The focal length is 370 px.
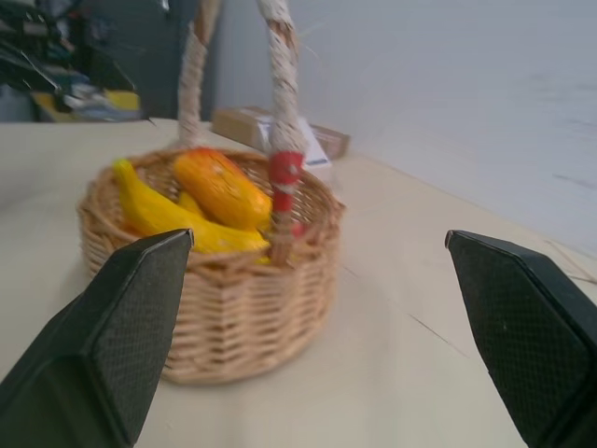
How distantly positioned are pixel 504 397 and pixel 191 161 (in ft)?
0.988

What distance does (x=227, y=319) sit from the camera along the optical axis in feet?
0.711

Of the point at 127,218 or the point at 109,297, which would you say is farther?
the point at 127,218

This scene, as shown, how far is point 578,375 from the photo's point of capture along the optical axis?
0.058 m

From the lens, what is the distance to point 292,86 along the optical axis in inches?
7.02

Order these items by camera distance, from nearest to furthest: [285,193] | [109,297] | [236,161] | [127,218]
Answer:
1. [109,297]
2. [285,193]
3. [127,218]
4. [236,161]

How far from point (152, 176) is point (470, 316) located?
0.995ft

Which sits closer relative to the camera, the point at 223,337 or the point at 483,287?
the point at 483,287

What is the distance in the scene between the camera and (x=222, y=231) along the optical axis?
0.295 m

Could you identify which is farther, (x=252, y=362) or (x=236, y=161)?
(x=236, y=161)

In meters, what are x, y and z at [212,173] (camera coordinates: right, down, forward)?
(-0.072, -0.044, 0.326)

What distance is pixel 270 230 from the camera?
19.5cm

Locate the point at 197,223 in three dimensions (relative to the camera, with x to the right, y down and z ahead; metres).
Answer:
(-0.075, 0.001, 0.285)

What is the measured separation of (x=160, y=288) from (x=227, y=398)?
188 mm

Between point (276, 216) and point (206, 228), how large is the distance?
0.374ft

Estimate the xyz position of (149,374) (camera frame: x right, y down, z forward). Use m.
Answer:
(-0.028, 0.030, 0.072)

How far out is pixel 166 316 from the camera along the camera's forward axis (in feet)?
0.267

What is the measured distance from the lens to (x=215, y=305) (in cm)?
21.1

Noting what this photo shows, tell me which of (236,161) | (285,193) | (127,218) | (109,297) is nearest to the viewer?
(109,297)

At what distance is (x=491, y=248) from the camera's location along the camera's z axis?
81mm

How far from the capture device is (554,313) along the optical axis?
0.061 meters

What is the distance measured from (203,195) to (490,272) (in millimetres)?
273
